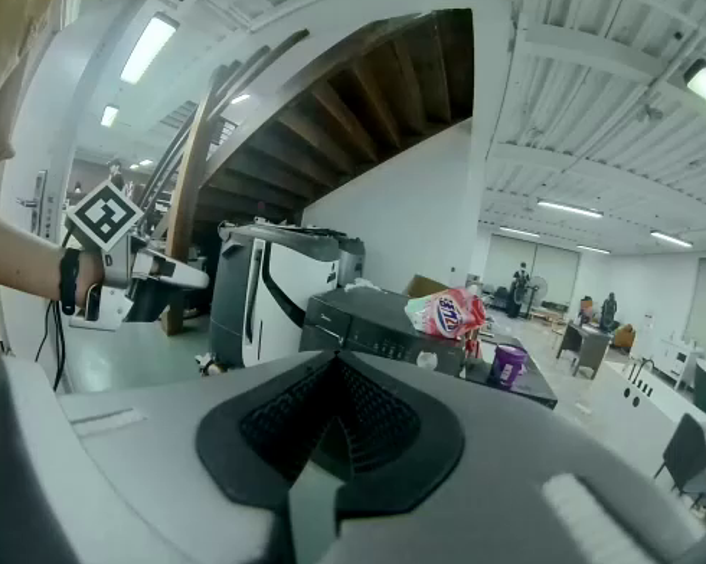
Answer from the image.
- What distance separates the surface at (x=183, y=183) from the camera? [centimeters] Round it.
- 127 cm
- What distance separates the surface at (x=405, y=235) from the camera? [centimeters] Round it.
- 203 cm
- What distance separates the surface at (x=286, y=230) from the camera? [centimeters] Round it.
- 112 cm
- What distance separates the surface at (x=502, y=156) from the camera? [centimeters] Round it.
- 200 cm
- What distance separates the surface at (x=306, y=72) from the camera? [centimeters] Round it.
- 88 cm
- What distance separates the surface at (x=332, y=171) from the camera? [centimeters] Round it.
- 205 cm
